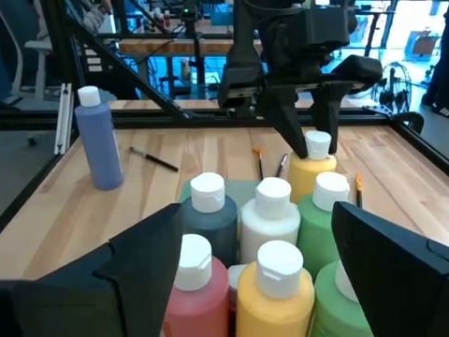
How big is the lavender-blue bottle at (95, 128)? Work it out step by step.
True size: about 16.5 cm
Edge pixels: (87, 86), (108, 189)
Apparent size = sqrt((108 - 87)^2 + (189 - 86)^2) = 105 px
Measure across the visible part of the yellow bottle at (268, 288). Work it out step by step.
True size: about 4.7 cm
Edge pixels: (238, 288), (312, 288)
Apparent size = 312 - 238 = 74 px
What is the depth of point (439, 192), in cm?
51.3
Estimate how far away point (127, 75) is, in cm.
63.7
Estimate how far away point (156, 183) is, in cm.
52.2
